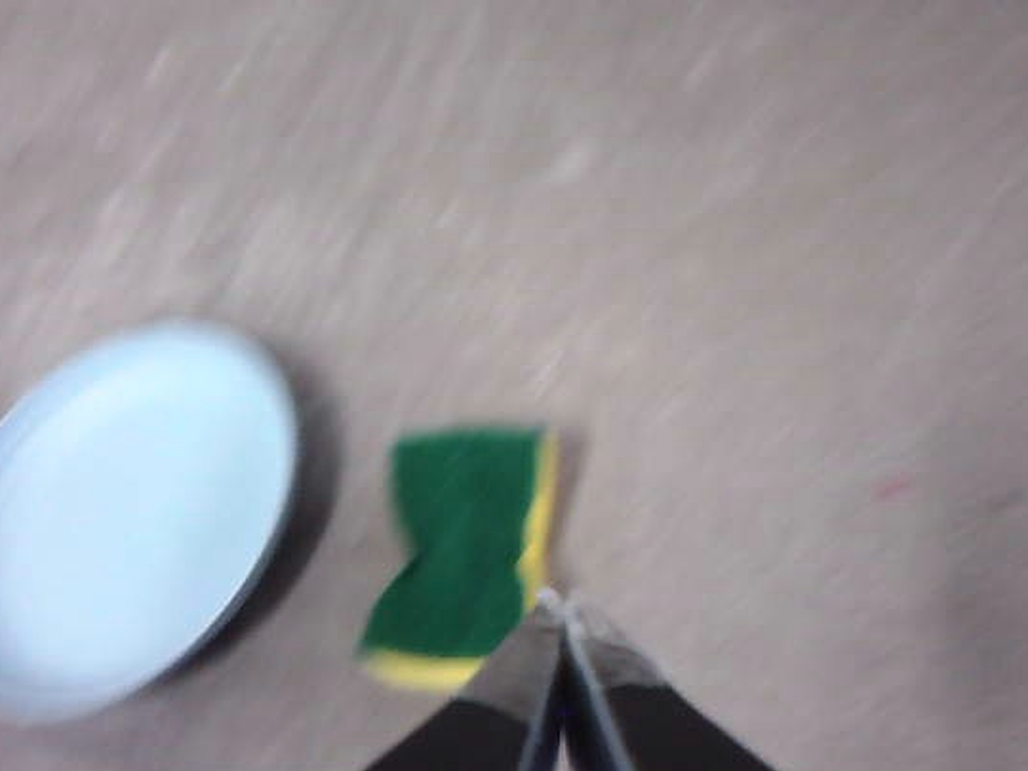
If the sponge stays put, which way does the light blue plate at column 117, row 513 go to reach it, right or left?
(A) right
(B) left
(A)
Does the sponge measure over 1.6 inches across?
(A) No
(B) Yes
(B)
